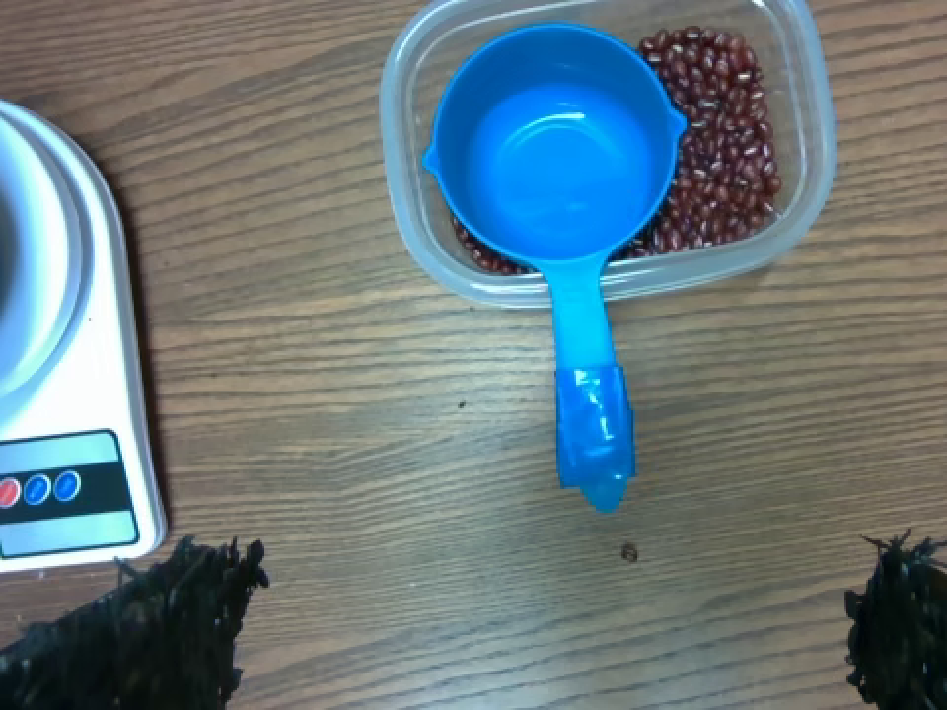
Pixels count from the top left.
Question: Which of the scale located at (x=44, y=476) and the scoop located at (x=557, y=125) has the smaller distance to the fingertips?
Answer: The scoop

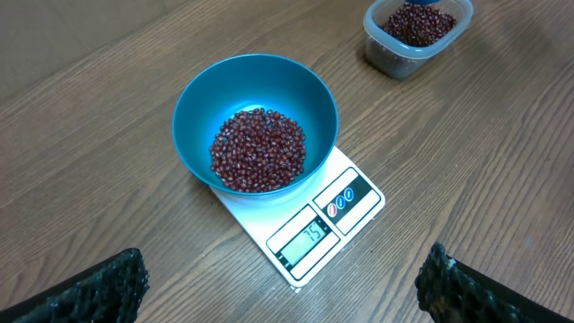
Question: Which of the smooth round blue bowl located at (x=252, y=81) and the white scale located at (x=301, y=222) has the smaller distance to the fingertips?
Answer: The white scale

